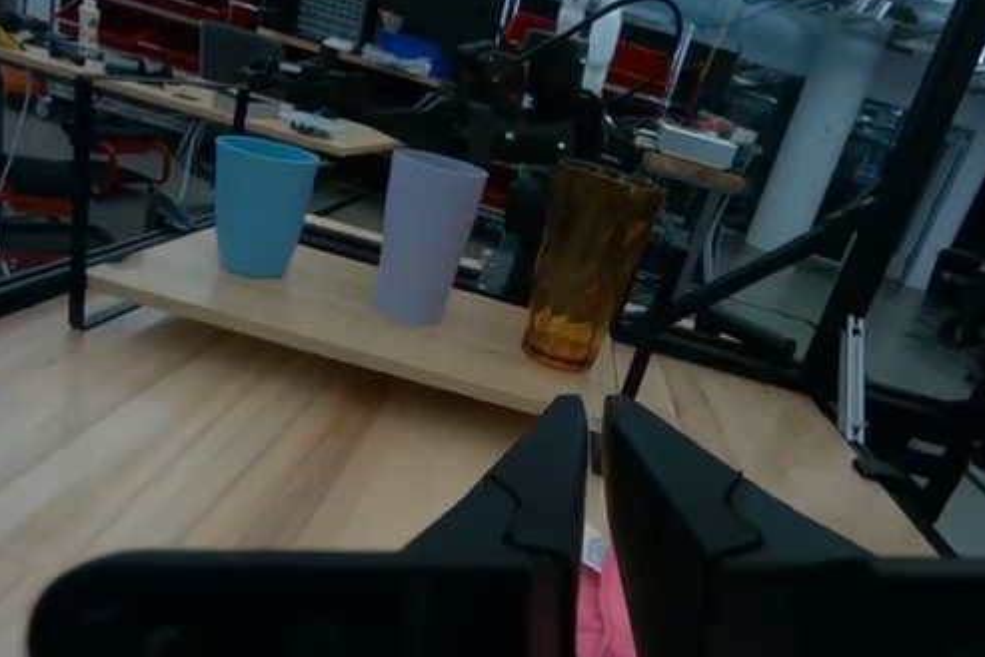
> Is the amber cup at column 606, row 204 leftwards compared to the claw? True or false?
False.
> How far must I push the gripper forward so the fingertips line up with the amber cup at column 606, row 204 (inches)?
15.3 in.
